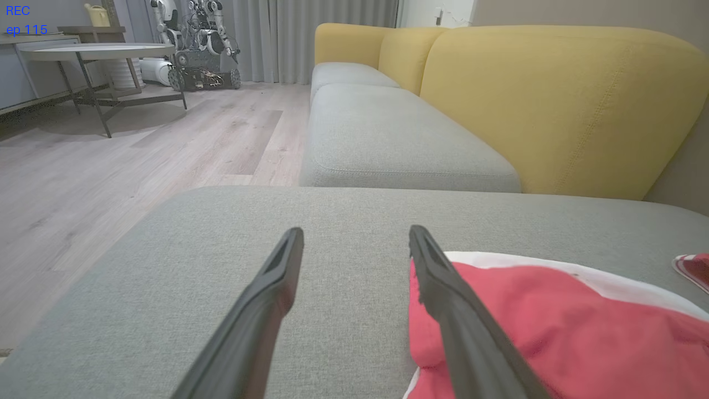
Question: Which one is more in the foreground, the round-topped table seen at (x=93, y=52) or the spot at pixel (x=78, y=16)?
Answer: The round-topped table seen at (x=93, y=52)

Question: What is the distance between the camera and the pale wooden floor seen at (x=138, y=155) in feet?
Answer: 4.4 feet

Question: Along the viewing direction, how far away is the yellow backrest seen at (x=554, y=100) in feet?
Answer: 2.1 feet

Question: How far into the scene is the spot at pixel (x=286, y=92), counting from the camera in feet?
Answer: 9.5 feet

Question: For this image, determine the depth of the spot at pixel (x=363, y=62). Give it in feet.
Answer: 8.5 feet

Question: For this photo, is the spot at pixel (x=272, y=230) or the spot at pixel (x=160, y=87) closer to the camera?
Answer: The spot at pixel (x=272, y=230)

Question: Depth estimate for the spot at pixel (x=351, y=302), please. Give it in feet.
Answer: 0.8 feet

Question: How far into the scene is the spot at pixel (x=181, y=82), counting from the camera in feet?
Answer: 7.8 feet

